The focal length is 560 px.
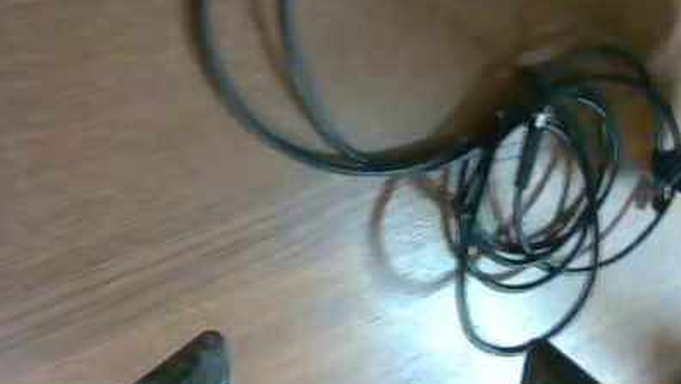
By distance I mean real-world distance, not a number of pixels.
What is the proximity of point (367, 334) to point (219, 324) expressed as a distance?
0.302 ft

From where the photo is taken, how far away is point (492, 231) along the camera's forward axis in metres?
0.364

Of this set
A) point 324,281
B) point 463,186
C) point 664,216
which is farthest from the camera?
point 664,216

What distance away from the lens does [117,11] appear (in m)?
0.236

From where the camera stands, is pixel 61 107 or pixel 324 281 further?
pixel 324 281

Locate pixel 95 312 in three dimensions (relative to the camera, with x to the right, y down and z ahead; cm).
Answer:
(-11.1, 5.5, 26.7)

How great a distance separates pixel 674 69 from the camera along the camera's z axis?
40.4 centimetres

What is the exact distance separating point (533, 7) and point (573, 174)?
124 millimetres

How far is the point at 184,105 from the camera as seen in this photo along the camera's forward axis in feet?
0.847

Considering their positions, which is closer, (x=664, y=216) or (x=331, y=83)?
(x=331, y=83)

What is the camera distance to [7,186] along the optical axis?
238mm

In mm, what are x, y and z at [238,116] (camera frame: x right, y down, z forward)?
(-48, -36, 270)

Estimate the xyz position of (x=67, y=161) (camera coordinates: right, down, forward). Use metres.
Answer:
(-0.114, -0.013, 0.244)

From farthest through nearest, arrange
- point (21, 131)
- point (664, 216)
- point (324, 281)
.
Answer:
point (664, 216), point (324, 281), point (21, 131)

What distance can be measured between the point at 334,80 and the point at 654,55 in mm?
259

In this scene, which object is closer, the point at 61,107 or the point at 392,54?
the point at 61,107

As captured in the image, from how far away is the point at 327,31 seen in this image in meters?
0.277

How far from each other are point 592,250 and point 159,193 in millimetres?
319

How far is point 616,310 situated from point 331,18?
350 millimetres

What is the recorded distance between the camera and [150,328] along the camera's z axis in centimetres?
28.1

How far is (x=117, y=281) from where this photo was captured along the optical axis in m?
0.268

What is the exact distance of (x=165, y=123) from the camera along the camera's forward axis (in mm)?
257

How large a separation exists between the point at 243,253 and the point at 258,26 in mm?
113
